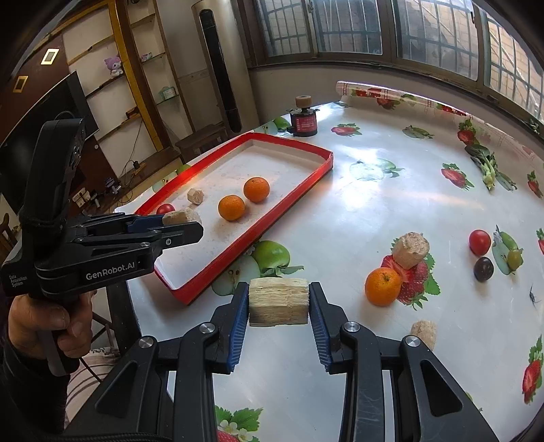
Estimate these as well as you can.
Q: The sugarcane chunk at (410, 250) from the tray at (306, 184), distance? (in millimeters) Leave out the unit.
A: 157
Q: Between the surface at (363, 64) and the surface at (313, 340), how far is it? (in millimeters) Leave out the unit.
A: 1539
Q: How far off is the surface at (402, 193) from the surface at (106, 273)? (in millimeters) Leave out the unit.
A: 338
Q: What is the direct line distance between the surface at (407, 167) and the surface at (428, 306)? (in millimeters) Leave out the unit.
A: 250
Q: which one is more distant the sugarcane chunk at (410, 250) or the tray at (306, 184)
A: tray
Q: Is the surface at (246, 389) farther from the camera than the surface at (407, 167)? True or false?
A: false
